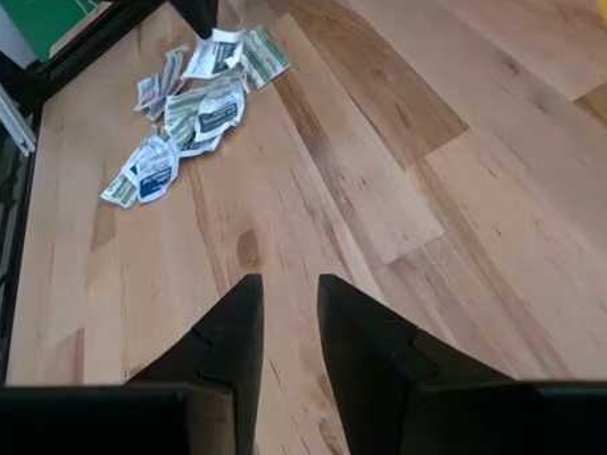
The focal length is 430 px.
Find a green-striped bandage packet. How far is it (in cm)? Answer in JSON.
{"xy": [265, 61], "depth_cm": 38.3}
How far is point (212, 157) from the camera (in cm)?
36.3
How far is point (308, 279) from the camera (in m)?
0.257
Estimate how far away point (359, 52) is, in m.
0.328
